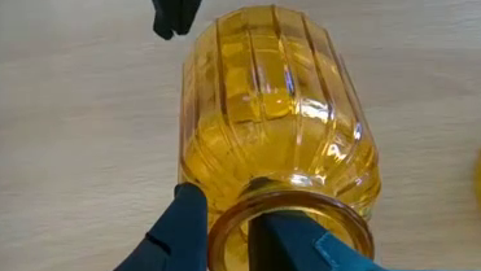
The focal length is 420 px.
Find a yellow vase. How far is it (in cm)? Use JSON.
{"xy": [276, 143], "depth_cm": 10.1}
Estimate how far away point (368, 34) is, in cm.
20.2
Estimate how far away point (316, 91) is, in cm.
11.0
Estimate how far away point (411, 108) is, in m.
0.19
